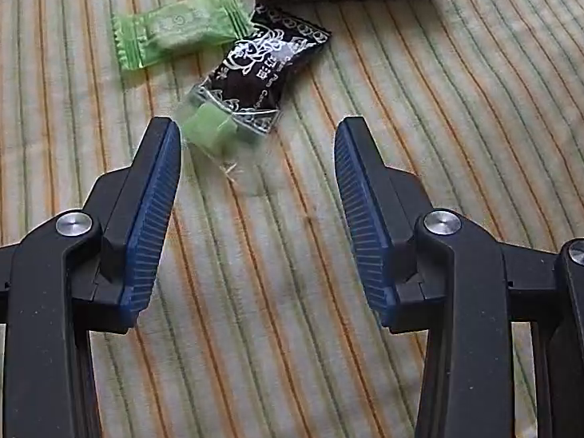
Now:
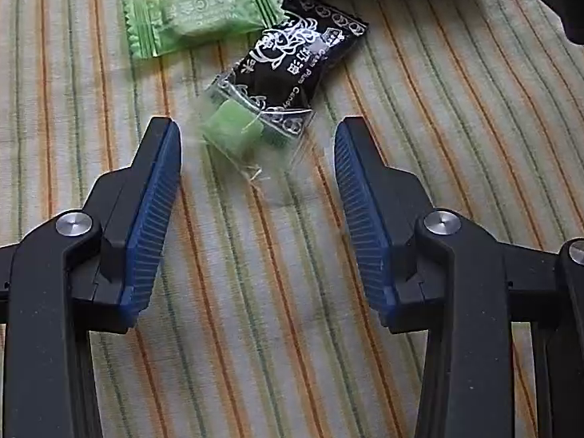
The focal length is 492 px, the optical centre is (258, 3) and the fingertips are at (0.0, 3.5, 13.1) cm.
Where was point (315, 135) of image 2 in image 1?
[282, 132]
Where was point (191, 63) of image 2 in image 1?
[172, 73]
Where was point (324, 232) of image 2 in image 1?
[293, 217]
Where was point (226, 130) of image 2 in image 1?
[203, 129]
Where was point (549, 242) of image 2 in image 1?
[505, 225]
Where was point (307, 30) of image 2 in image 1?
[275, 40]
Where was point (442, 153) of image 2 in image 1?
[400, 146]
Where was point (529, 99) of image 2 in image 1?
[483, 94]
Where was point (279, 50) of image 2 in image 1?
[249, 58]
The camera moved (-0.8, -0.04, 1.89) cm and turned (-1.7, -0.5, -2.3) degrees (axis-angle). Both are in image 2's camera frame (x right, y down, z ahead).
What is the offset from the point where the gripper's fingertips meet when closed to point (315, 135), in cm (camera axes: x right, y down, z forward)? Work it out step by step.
In image 1: (282, 132)
Lens distortion: small
With the camera's turn undone = (282, 132) rotated by (1.7, 0.5, 2.3) degrees = (281, 118)
Disparity in x = 281 - 315 = -34 px
Pixels from centre = 281 - 258 = 23 px
Depth = (focal length × move right - pixels from centre × move ahead) / disparity = (492 × (-0.8) - 23 × 1.89) / (-34) = (-393.6 - 43.47) / (-34) = -437.07 / (-34) = 12.9 cm
Right of the camera = (x - centre x) × depth / focal length = (315 - 258) × 12.9 / 492 = 1.5 cm
Down from the camera = (y - centre y) × depth / focal length = (135 - 3) × 12.9 / 492 = 3.5 cm
From the fingertips = (right, down, depth) - fingertips = (1.5, 3.5, 12.9) - (0.0, 3.5, 13.1) = (1.5, 0.0, -0.2) cm
Is that point where the fingertips would close? yes
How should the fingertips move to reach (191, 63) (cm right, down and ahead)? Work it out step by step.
In image 1: (172, 73)
Lens distortion: small
With the camera's turn undone = (172, 73) rotated by (1.7, 0.5, 2.3) degrees = (174, 55)
Disparity in x = 174 - 191 = -17 px
Pixels from centre = 174 - 258 = -84 px
Depth = (focal length × move right - pixels from centre × move ahead) / disparity = (492 × (-0.8) - (-84) × 1.89) / (-17) = (-393.6 - (-158.76)) / (-17) = -234.84 / (-17) = 13.8 cm
Right of the camera = (x - centre x) × depth / focal length = (191 - 258) × 13.8 / 492 = -1.9 cm
Down from the camera = (y - centre y) × depth / focal length = (63 - 3) × 13.8 / 492 = 1.7 cm
From the fingertips = (right, down, depth) - fingertips = (-1.9, 1.7, 13.8) - (0.0, 3.5, 13.1) = (-1.9, -1.8, 0.7) cm
Is that point where the fingertips would close? maybe
